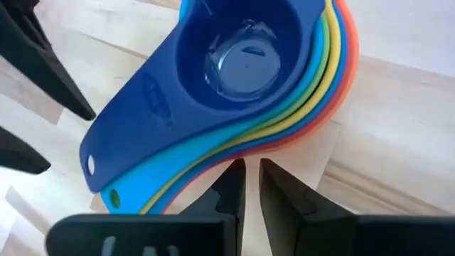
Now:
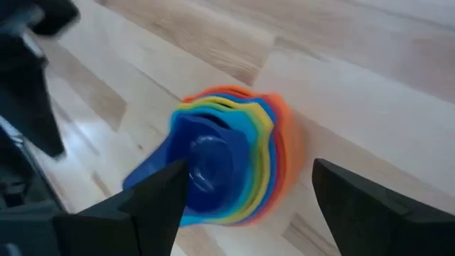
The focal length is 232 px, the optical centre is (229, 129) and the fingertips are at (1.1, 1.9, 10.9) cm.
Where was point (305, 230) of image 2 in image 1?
[351, 177]
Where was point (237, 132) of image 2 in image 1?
out of view
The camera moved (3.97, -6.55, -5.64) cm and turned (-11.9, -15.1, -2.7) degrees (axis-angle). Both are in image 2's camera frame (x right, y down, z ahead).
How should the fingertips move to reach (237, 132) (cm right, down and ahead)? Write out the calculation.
In image 1: out of view, so can't triangulate
Depth by eye ≈ 11.6 cm
Right of the camera = (x - centre x) · depth / focal length = (237 - 229) · 11.6 / 232 = 0.4 cm
Down from the camera = (y - centre y) · depth / focal length = (132 - 129) · 11.6 / 232 = 0.1 cm
From the fingertips = (right, down, depth) - fingertips = (0.4, 0.1, 11.6) - (1.1, 1.9, 10.9) = (-0.7, -1.8, 0.7) cm
Between the fingers? maybe
